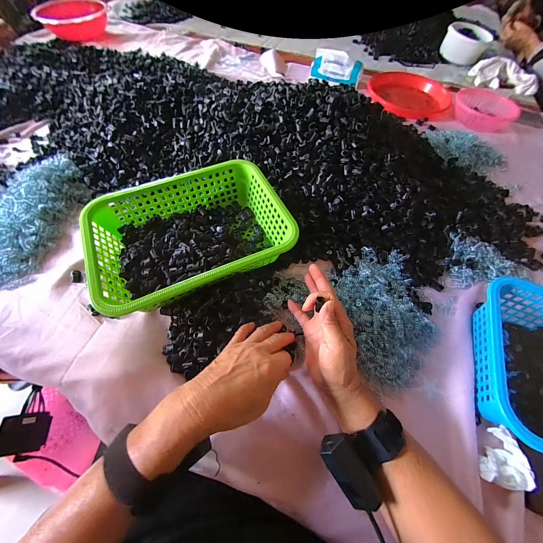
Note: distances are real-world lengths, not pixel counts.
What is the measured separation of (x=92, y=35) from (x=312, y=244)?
1208 millimetres

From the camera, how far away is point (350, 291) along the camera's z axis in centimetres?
39.0

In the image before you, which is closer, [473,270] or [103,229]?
[103,229]

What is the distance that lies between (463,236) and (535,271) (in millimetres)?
161

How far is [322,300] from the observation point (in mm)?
296

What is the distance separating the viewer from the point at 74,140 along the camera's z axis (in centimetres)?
55.6

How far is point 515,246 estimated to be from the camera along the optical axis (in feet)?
1.501

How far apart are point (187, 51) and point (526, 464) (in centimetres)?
133.6

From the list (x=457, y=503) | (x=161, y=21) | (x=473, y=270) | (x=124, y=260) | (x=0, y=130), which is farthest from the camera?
(x=161, y=21)

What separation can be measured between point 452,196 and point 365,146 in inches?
10.56

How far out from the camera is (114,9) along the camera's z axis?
3.344 ft

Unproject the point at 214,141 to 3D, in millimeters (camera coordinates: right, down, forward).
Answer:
(-114, -258, 473)

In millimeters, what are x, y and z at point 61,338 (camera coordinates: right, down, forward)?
(-310, 99, 352)

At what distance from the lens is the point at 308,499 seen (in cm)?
26.8

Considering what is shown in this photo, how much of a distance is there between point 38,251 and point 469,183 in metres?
0.891

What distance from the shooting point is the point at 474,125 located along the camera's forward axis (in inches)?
27.28

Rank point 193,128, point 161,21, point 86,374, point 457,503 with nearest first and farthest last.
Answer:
1. point 457,503
2. point 86,374
3. point 193,128
4. point 161,21

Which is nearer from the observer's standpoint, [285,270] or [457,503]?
[457,503]

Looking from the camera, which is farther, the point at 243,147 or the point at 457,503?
the point at 243,147

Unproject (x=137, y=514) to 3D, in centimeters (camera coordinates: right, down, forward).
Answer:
(-14.4, 26.3, 25.7)

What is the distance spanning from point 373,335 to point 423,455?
0.145 m

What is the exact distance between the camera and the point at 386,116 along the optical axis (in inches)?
18.37

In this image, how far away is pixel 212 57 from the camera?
84.4 centimetres
